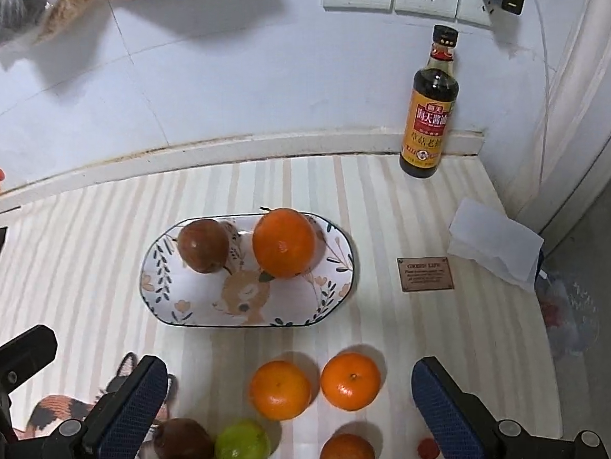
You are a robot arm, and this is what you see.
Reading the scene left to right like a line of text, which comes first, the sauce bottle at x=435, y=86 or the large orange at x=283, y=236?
The large orange.
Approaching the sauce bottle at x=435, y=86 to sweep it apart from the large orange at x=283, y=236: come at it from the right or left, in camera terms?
Left.
